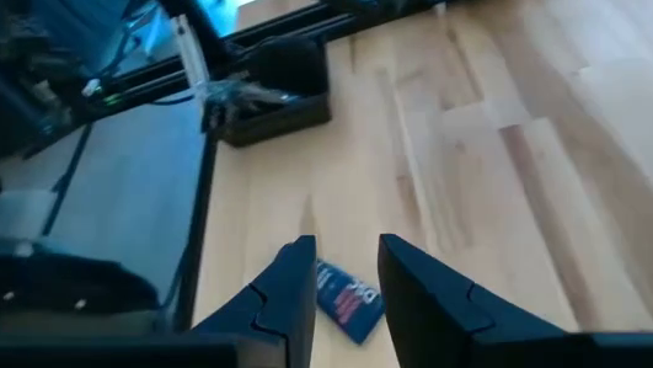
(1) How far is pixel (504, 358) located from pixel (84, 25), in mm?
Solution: 3004 millimetres
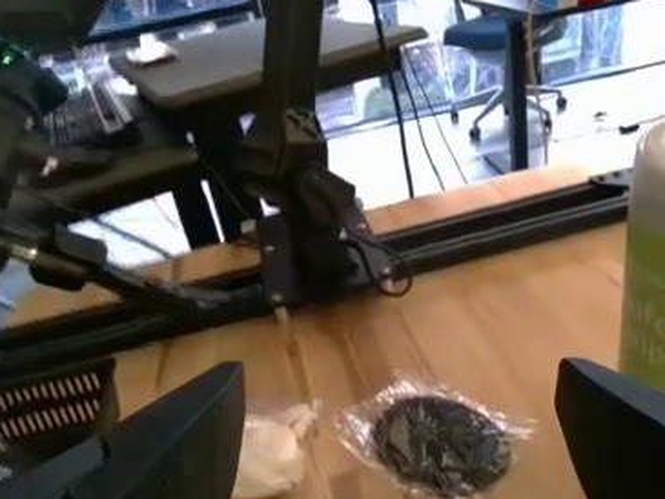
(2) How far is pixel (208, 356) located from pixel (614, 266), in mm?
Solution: 388 millimetres
